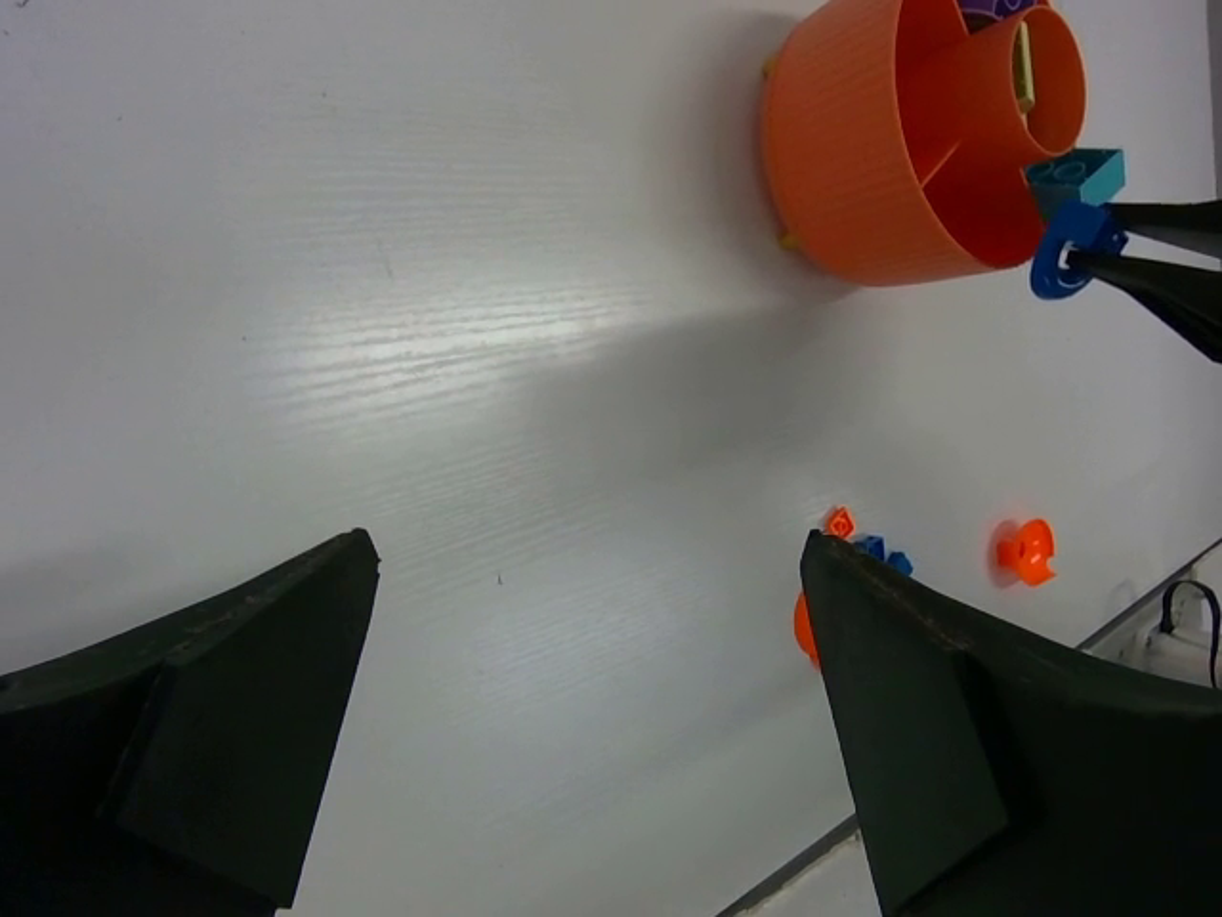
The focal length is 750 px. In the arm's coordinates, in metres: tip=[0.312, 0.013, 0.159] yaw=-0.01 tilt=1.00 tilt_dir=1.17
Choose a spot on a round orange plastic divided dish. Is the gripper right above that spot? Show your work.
Round orange plastic divided dish: at (913, 96)
Where the gripper would land: (383, 517)
Offset right in the picture ≈ 0.209 m
Offset up in the picture ≈ 0.181 m
Picture right, in the arm's axes = (cos(yaw), sin(yaw)) = (cos(-0.01), sin(-0.01)) = (1.000, -0.010)
Picture up, in the arm's axes = (-sin(yaw), cos(yaw)) = (0.010, 1.000)
Move = offset right * picture right + offset up * picture up = 0.209 * (1.000, -0.010) + 0.181 * (0.010, 1.000) = (0.211, 0.179) m
Target = tip + move = (0.312, 0.013) + (0.211, 0.179) = (0.523, 0.192) m
Distance to move = sqrt(0.211^2 + 0.179^2) = 0.277 m
Lined up (within 0.02 m)? 0.277 >= 0.02, so no
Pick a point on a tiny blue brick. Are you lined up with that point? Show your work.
Tiny blue brick: at (1089, 176)
Where the gripper would land: (383, 517)
Offset right in the picture ≈ 0.288 m
Offset up in the picture ≈ 0.150 m
Picture right, in the arm's axes = (cos(yaw), sin(yaw)) = (cos(-0.01), sin(-0.01)) = (1.000, -0.010)
Picture up, in the arm's axes = (-sin(yaw), cos(yaw)) = (0.010, 1.000)
Move = offset right * picture right + offset up * picture up = 0.288 * (1.000, -0.010) + 0.150 * (0.010, 1.000) = (0.289, 0.147) m
Target = tip + move = (0.312, 0.013) + (0.289, 0.147) = (0.601, 0.160) m
Distance to move = sqrt(0.289^2 + 0.147^2) = 0.324 m
Lined up (within 0.02 m)? 0.324 >= 0.02, so no
